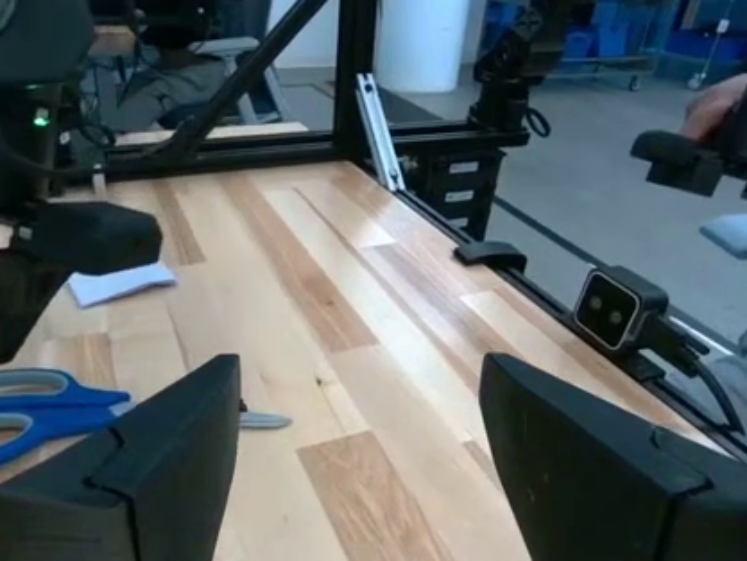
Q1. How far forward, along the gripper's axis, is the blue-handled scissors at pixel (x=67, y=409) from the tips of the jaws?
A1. 0.189 meters forward.

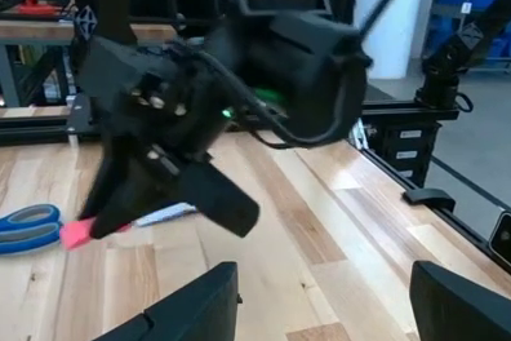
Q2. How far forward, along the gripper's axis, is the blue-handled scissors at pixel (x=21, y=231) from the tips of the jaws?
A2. 0.268 meters forward.

